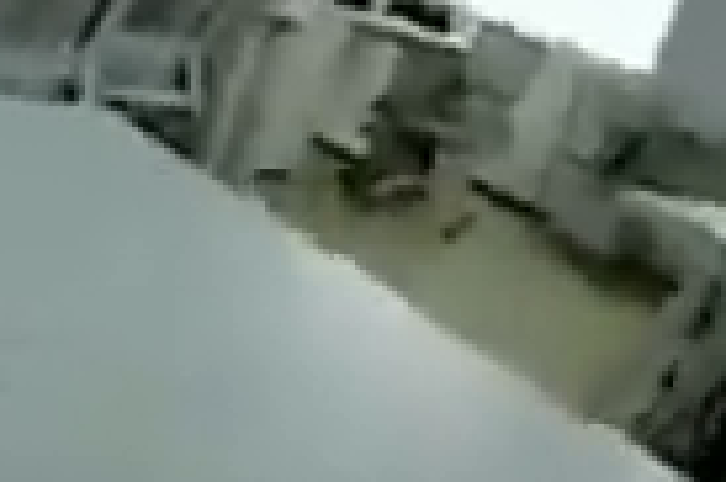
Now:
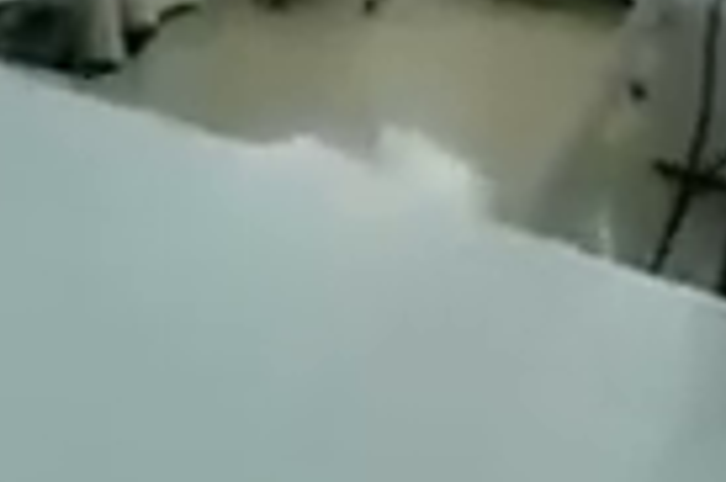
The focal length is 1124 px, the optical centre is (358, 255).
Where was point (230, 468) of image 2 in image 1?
[232, 429]
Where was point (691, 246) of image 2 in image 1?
out of view
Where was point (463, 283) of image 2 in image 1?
[462, 389]
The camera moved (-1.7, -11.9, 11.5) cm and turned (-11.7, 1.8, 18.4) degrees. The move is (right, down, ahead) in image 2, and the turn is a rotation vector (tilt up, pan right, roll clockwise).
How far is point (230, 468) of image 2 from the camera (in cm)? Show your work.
Same point in image 1: (232, 429)
Lens distortion: small
With the camera's turn undone = (232, 429) rotated by (11.7, -1.8, -18.4) degrees = (223, 238)
Disparity in y = 238 - 468 = -230 px
Pixels from centre = 238 - 255 = -17 px
Depth = (focal length × move down - pixels from centre × move ahead) / disparity = (1124 × (-11.9) - (-17) × 11.5) / (-230) = (-13375.6 - (-195.5)) / (-230) = -13180.1 / (-230) = 57.3 cm
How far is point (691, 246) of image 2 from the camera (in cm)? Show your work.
Same point in image 1: out of view, so can't triangulate
Estimated depth ≈ 276.2 cm
